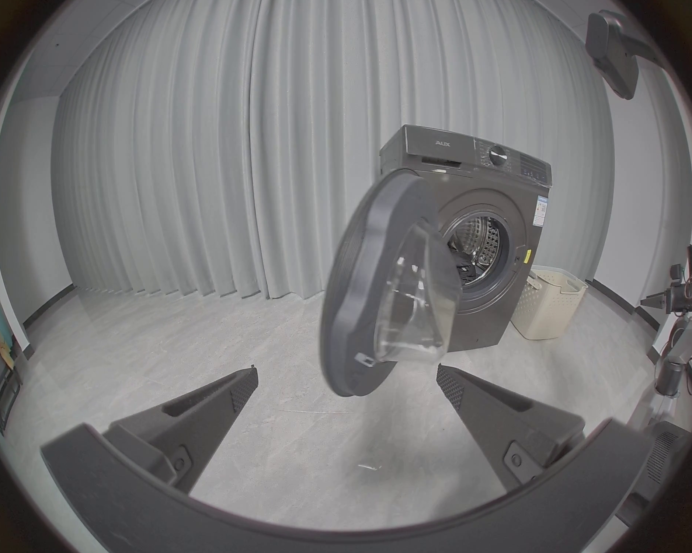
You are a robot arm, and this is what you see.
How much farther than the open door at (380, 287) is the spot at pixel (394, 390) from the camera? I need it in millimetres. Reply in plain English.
Along the optical axis, the spot at pixel (394, 390) is offset behind the open door at (380, 287) by 408 mm.
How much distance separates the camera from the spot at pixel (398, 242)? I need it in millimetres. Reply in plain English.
The range from the camera to the spot at pixel (398, 242) is 244 mm.
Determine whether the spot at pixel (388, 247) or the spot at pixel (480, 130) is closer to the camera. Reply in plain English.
Between the spot at pixel (480, 130) and the spot at pixel (388, 247), the nearer to the camera turns out to be the spot at pixel (388, 247).
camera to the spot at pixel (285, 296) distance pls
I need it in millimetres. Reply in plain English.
The picture puts the spot at pixel (285, 296) at a depth of 1231 mm.
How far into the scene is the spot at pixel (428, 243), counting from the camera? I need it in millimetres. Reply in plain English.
From the viewpoint of this photo, the spot at pixel (428, 243) is 288 mm away.
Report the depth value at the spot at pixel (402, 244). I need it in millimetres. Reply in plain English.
From the lens, the spot at pixel (402, 244) is about 259 mm away.
